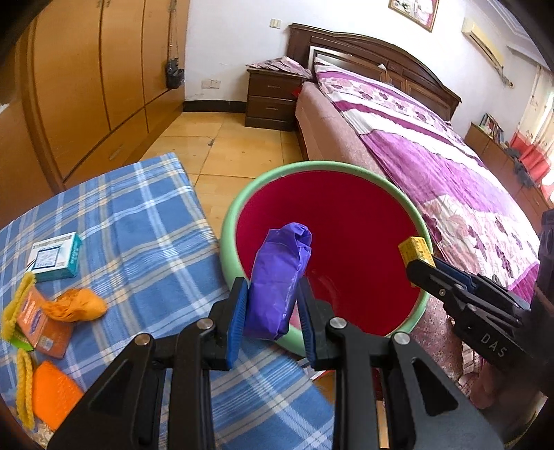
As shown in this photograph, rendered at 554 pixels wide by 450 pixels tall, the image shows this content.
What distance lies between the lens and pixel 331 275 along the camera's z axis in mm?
416

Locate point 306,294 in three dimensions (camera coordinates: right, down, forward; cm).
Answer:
(1.6, 3.1, 9.7)

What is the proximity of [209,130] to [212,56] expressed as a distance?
2.498ft

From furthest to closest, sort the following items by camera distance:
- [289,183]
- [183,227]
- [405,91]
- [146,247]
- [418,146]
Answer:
[405,91], [418,146], [289,183], [183,227], [146,247]

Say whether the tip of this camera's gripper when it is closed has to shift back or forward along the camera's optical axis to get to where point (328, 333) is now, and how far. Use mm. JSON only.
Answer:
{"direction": "back", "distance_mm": 60}

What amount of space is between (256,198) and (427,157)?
2.519 ft

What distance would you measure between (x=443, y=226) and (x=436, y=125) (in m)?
1.631

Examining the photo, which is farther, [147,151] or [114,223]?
[147,151]

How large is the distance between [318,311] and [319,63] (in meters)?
1.897

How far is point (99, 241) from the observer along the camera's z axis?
0.604ft

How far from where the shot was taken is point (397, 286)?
0.246 m

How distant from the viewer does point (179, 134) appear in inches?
56.77

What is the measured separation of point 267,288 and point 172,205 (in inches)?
7.36

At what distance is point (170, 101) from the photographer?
1370mm

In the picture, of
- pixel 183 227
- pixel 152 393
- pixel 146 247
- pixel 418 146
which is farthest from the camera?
pixel 418 146

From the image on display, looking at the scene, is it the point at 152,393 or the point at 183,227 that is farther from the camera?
the point at 183,227

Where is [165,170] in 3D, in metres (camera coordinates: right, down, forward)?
(-0.163, -0.088, 0.281)

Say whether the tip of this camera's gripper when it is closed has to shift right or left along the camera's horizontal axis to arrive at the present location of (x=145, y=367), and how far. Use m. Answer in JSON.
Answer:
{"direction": "left", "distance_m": 0.042}

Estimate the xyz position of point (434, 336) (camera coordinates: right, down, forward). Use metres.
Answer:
(0.292, 0.195, 0.268)

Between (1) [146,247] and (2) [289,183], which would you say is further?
(2) [289,183]

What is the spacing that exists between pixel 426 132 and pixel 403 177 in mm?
928

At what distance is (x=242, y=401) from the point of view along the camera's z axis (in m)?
0.120

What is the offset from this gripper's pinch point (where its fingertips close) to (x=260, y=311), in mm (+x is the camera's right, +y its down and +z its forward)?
(-6, 6, -30)

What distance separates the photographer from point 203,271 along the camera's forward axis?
18.8 cm

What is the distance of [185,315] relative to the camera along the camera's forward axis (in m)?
0.159

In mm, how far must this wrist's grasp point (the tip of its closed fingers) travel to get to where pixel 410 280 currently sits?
108

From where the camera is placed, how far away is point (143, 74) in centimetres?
84.6
